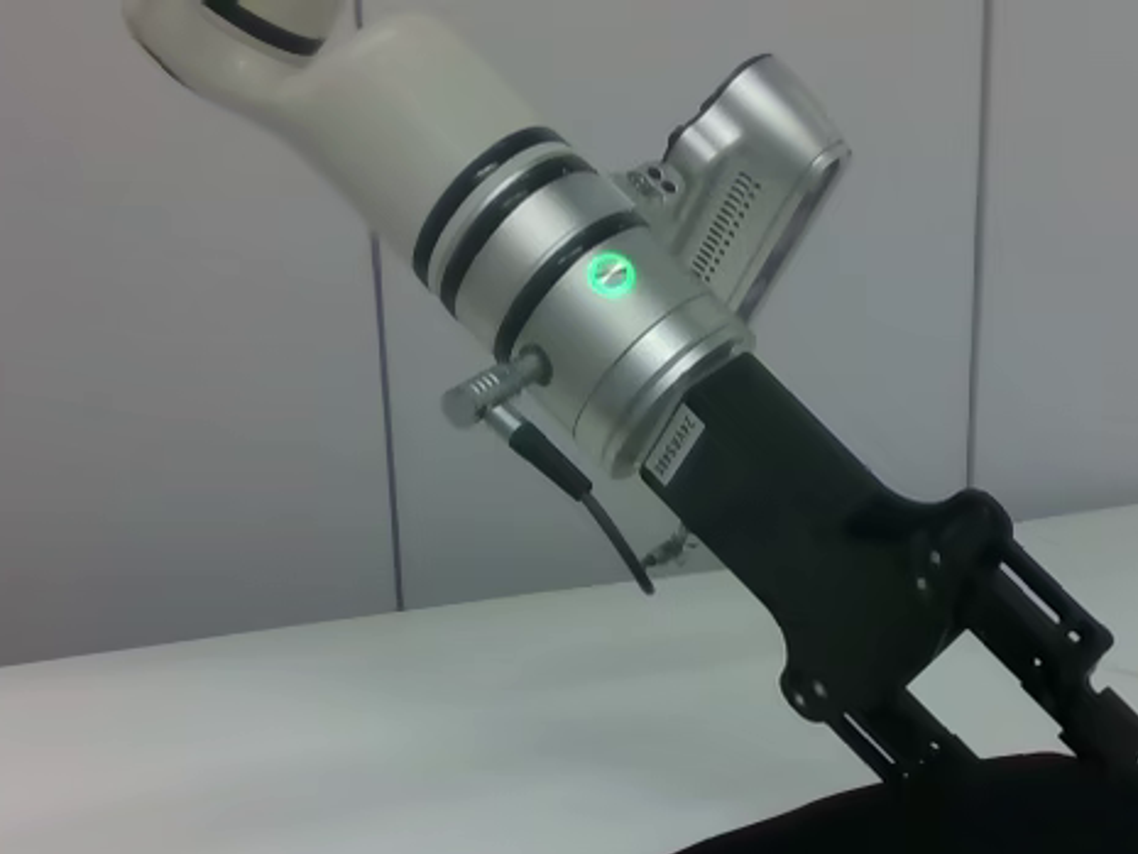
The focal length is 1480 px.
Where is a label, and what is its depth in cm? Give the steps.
Pixel: (684, 434)
Endpoints: (654, 477), (695, 416)
Span in pixels = √((695 − 654)² + (477 − 416)²) = 73 px
True span ≈ 2.1 cm
Depth = focal length × true span ÷ span in pixels = 1480 × 2.1 ÷ 73 = 42.6 cm
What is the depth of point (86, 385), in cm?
82.3
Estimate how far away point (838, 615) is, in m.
0.391
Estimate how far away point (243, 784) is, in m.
0.551
